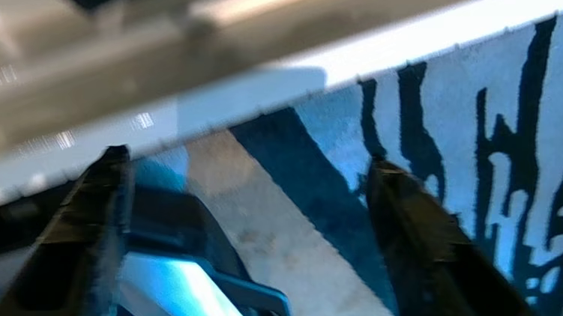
- camera to the point at (558, 22) distance pls
In mm, please. Roughly is fine. Answer in a sentence.
- From the viewpoint of this photo, the point at (558, 22) is 719 mm away.
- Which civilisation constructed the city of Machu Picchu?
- The Inca civilisation constructed Machu Picchu.
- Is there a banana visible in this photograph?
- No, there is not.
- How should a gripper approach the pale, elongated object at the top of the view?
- It should approach slowly, align its fingers across the object's narrow dimension, and close gently.
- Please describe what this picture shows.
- The picture shows a patterned, textile-like surface with dark markings under bluish light, a pale elongated object across the top, a dark object with a bright bluish area at the lower left, and blurred dark gripper fingers at the lower edge.
- Tell me how far into the scene the patterned rug at pixel (473, 115) sits, measured from the camera. In mm, please. Roughly is fine. Answer in a sentence.
- From the viewpoint of this photo, the patterned rug at pixel (473, 115) is 757 mm away.
- Give me the depth of the point at (204, 150). In mm, please. Roughly is fine. Answer in a sentence.
- The point at (204, 150) lies at roughly 685 mm from the camera.
